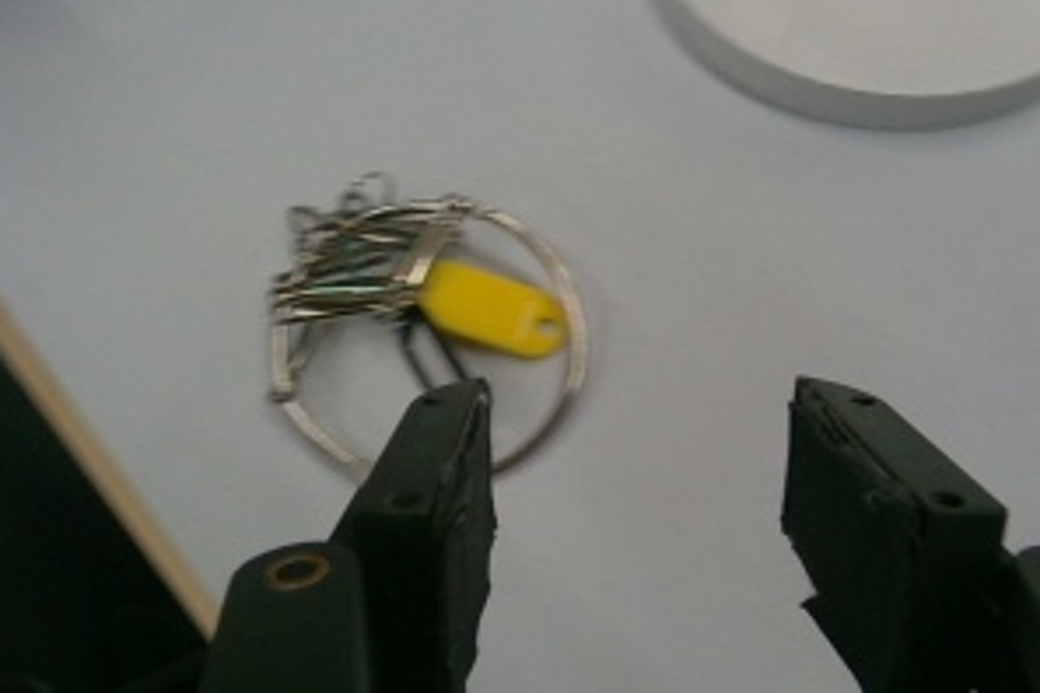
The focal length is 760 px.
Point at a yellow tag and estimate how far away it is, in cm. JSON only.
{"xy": [488, 306], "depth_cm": 22.7}
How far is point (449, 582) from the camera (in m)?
0.075
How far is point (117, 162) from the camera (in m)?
0.268
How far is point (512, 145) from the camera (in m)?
0.261
